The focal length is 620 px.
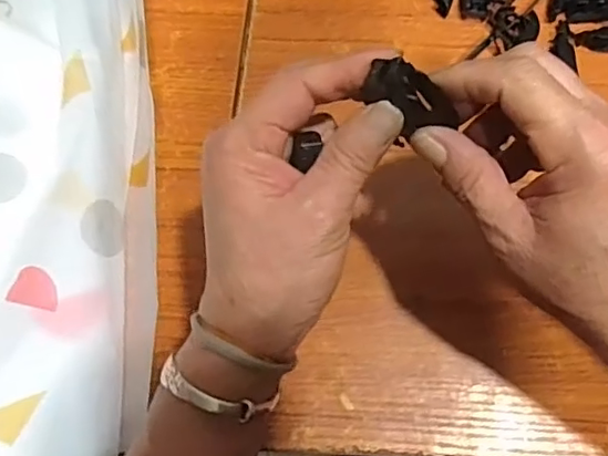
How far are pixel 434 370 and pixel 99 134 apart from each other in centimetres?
23.7

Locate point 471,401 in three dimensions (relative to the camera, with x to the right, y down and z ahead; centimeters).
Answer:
(9.3, 9.6, 34.6)

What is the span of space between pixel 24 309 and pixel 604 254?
0.29m

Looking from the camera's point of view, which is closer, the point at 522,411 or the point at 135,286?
the point at 522,411

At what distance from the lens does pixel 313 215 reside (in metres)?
0.25

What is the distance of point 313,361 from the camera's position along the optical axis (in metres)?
0.36

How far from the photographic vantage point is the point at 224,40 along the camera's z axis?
1.406 ft

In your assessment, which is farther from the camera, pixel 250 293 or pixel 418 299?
pixel 418 299

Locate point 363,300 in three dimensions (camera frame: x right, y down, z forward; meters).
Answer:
(0.036, 0.042, 0.369)

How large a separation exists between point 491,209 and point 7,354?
26.5cm

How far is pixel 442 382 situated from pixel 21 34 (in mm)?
337

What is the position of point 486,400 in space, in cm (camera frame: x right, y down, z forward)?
(10.2, 9.5, 34.6)

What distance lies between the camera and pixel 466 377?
1.150 ft

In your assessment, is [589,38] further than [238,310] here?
Yes

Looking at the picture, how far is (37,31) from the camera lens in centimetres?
41.3

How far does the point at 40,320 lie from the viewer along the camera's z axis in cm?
34.6

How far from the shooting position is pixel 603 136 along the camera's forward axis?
21.6cm

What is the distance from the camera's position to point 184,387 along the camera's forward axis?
0.26m

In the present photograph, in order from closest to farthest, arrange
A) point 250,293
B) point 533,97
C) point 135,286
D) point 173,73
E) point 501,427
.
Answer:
point 533,97, point 250,293, point 501,427, point 135,286, point 173,73

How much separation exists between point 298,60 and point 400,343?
20.1 centimetres

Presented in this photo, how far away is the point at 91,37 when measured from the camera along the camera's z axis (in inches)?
15.46

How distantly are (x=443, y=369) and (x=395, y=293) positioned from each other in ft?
0.16

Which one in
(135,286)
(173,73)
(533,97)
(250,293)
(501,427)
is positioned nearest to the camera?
(533,97)
